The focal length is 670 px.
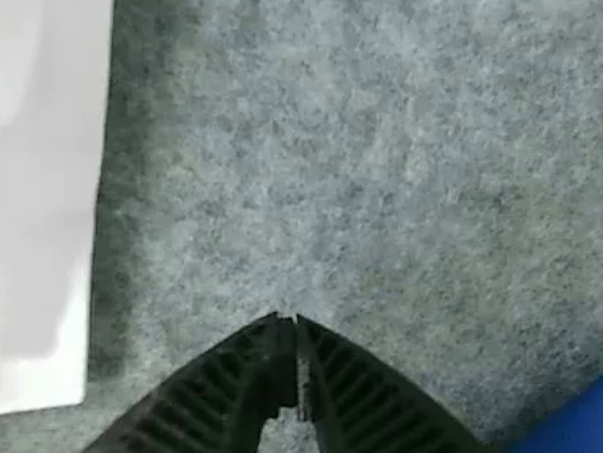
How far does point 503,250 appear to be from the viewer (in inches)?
5.67

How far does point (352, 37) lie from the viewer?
13.2cm

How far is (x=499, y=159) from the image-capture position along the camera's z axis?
0.139 metres

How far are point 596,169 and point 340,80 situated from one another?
2.30 inches

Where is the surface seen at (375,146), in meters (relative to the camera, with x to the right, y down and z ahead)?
(0.015, -0.017, 0.137)

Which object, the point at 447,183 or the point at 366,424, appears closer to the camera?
the point at 366,424

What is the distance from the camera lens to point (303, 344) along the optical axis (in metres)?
0.122

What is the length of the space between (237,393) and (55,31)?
0.246 feet

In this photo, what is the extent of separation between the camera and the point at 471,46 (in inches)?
5.25

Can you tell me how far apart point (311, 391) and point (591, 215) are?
75 mm

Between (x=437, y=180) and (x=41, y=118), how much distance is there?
79 mm

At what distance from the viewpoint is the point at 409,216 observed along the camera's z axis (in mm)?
141

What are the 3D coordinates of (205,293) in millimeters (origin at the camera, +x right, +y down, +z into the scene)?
(-20, 14, 141)

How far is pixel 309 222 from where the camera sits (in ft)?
0.459

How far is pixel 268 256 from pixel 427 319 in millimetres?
38

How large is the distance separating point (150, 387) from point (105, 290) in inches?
0.92

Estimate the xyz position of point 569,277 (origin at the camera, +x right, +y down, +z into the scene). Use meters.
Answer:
(0.060, 0.011, 0.147)

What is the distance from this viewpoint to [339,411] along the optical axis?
104mm

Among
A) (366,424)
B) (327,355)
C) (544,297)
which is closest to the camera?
(366,424)

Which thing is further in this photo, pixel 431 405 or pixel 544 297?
pixel 544 297

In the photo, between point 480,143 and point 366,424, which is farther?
point 480,143

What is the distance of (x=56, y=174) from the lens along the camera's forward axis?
13.4 centimetres

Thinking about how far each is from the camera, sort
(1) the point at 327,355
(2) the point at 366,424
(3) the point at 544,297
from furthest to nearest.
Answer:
(3) the point at 544,297 → (1) the point at 327,355 → (2) the point at 366,424
